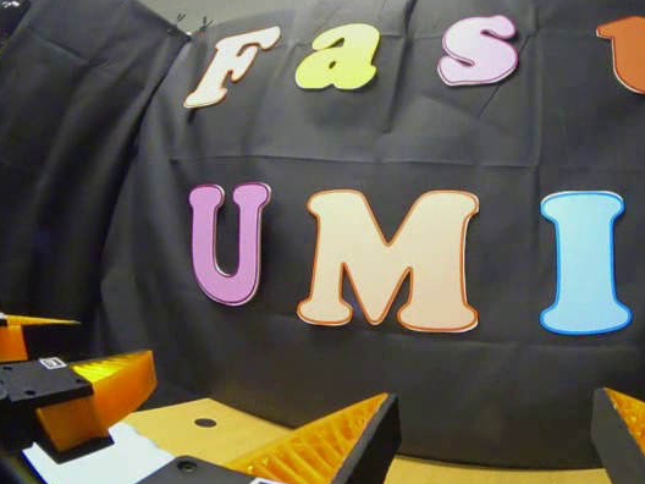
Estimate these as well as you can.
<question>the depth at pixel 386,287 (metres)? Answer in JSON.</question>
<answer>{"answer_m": 0.764}</answer>
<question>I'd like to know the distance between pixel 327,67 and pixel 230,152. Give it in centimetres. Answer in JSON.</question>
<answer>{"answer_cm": 35.3}</answer>
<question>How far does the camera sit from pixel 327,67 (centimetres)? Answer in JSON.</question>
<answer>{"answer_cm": 96.2}</answer>
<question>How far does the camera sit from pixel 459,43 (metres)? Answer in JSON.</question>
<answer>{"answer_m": 0.815}</answer>
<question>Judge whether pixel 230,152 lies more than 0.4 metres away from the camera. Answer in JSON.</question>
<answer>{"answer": true}</answer>
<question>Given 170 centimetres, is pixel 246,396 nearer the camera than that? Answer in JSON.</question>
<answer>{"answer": true}</answer>
